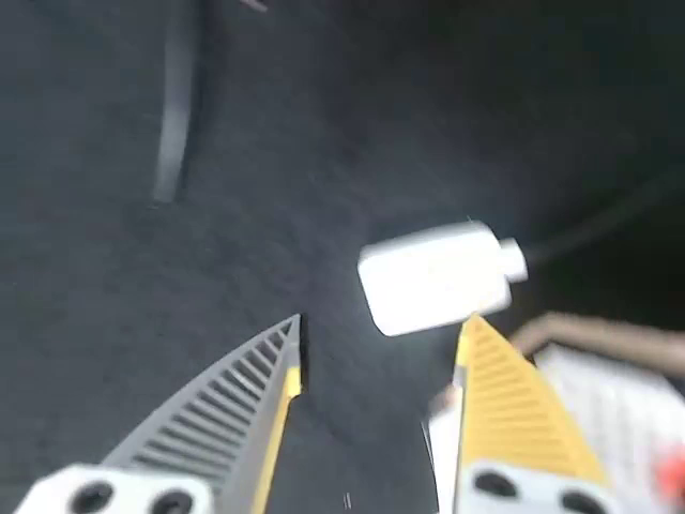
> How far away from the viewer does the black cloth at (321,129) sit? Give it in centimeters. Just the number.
17.8
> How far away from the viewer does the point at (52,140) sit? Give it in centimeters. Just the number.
18.9
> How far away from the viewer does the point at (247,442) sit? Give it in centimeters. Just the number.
8.5
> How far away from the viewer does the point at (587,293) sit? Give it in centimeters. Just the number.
19.0
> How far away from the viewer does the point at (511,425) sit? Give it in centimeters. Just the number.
8.5
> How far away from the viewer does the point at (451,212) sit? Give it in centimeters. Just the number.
18.4
